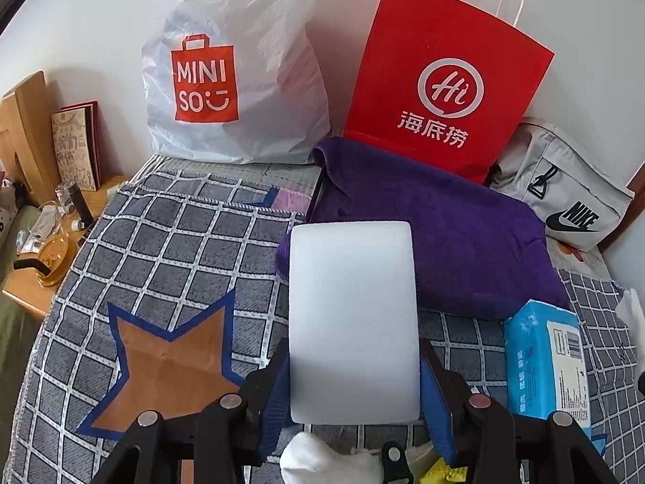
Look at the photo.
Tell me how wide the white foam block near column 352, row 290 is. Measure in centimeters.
Somewhere near 4.7cm.

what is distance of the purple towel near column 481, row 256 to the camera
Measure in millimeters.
Maybe 350mm.

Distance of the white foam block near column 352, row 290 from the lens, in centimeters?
Close to 10.6cm.

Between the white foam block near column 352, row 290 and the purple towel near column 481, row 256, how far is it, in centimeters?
~29.5cm

